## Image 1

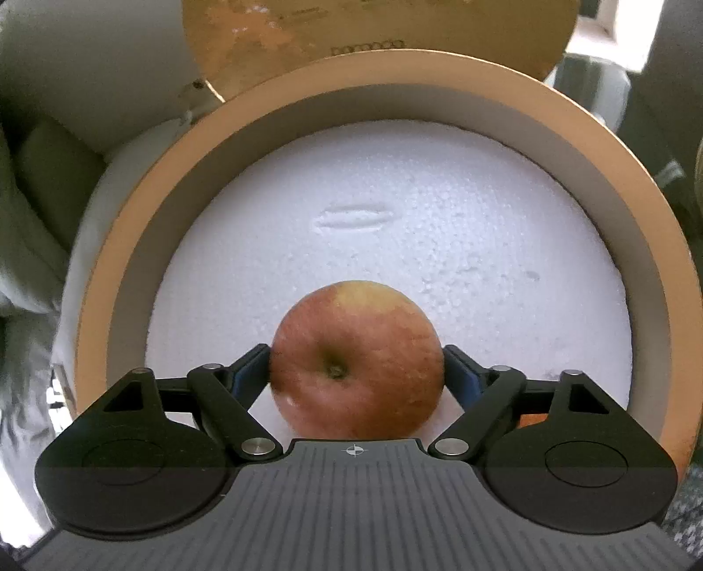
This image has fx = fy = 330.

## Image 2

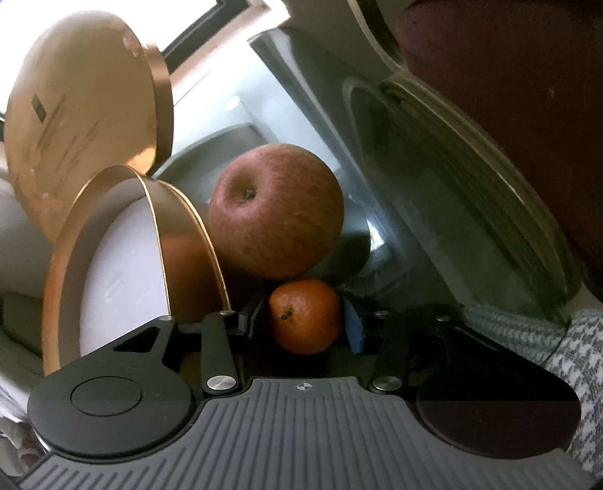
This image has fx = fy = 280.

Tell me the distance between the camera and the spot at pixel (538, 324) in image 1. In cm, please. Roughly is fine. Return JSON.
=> {"estimate_cm": 16}
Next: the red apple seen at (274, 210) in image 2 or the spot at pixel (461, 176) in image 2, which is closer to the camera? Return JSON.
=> {"estimate": "red apple seen at (274, 210) in image 2"}
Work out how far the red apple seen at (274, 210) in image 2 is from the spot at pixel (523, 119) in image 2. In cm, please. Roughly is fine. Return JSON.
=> {"estimate_cm": 19}
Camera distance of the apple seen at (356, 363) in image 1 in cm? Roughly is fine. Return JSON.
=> {"estimate_cm": 11}
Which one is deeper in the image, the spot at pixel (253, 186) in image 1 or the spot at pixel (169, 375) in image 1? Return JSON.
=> {"estimate": "spot at pixel (253, 186) in image 1"}
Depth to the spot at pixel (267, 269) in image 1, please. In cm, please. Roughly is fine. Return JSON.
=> {"estimate_cm": 21}
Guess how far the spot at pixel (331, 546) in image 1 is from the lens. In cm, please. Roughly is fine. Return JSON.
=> {"estimate_cm": 4}
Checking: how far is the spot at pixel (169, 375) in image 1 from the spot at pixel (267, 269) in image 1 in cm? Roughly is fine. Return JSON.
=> {"estimate_cm": 11}
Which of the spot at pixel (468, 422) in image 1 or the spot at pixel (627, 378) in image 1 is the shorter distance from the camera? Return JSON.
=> {"estimate": "spot at pixel (468, 422) in image 1"}
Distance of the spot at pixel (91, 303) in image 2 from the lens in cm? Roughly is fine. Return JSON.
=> {"estimate_cm": 28}
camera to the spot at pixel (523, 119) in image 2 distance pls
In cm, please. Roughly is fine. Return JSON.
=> {"estimate_cm": 14}
